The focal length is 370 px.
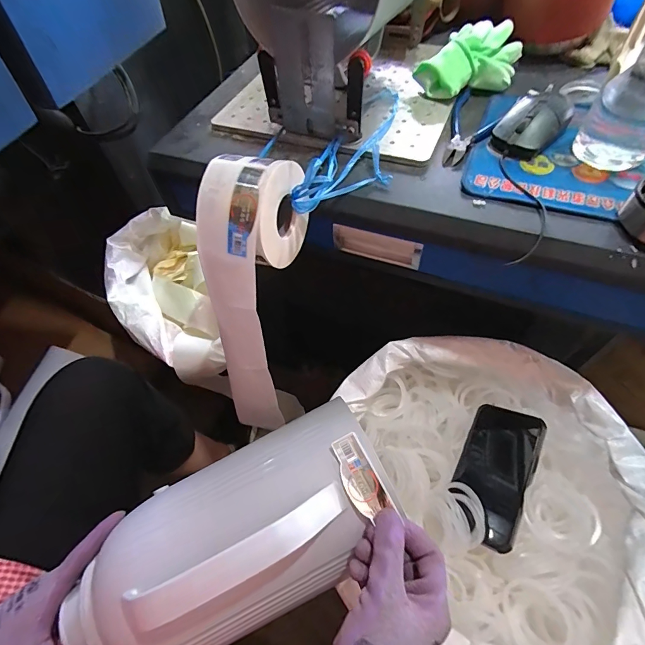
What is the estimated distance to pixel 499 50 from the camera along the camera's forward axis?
48.2cm

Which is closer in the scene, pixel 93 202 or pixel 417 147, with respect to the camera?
pixel 417 147

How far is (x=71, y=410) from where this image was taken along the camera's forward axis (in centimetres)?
50.2

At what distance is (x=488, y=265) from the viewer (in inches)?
15.58

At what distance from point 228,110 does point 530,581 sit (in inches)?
26.40

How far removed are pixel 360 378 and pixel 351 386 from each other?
0.017 metres

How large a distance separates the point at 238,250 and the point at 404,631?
1.101ft

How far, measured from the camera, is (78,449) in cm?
51.1

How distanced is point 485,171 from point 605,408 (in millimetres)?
309

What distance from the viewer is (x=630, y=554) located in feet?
1.225

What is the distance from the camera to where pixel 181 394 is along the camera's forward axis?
102.4cm

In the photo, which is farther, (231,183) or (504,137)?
(504,137)

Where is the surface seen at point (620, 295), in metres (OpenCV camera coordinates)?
(0.294, -0.027, 0.370)

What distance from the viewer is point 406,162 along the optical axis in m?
0.433

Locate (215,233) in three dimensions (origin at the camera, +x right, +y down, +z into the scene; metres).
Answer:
(-0.104, -0.087, 0.365)

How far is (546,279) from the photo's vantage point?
386 mm

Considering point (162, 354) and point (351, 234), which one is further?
point (162, 354)

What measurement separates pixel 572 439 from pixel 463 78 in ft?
1.530

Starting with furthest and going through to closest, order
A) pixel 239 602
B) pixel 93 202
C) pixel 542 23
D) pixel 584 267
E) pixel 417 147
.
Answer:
pixel 93 202 > pixel 542 23 > pixel 417 147 > pixel 584 267 > pixel 239 602

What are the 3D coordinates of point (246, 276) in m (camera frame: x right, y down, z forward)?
(-0.075, -0.046, 0.371)

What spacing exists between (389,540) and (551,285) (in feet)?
0.974

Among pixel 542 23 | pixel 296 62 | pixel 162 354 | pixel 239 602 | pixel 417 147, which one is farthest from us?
pixel 162 354

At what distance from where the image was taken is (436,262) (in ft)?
1.395
